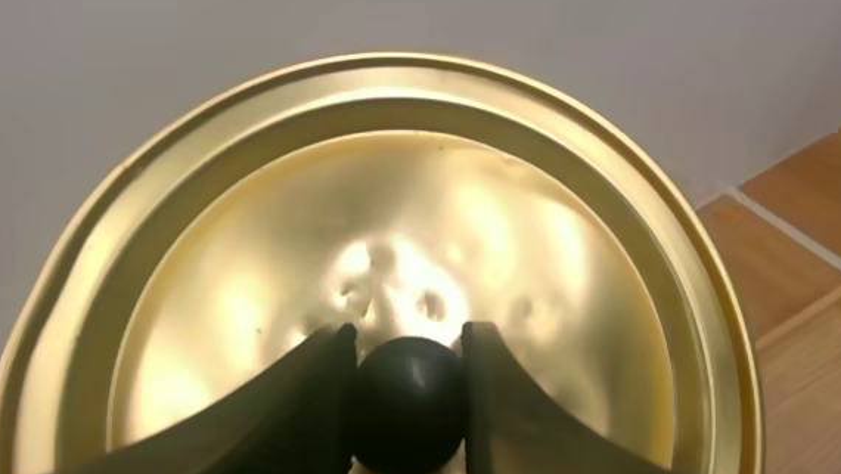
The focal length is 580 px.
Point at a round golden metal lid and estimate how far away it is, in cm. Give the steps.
Position in the image: (396, 195)
Edge pixels: (51, 258), (738, 309)
Apparent size = √((738 − 51)² + (309 − 258)²) = 689 px
Physical size ≈ 16.5 cm
Distance = focal length × physical size / apparent size = 580 × 16.5 / 689 = 13.9 cm
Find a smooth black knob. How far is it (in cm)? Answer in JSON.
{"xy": [406, 406], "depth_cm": 11.2}
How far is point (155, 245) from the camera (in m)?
0.14
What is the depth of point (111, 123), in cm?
26.1
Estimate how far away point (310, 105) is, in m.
0.15
